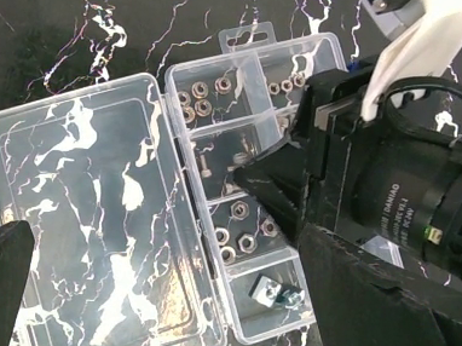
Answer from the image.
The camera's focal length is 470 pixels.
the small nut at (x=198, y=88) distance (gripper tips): 9.2 in
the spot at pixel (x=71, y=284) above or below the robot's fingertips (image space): below
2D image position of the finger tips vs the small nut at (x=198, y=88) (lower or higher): lower
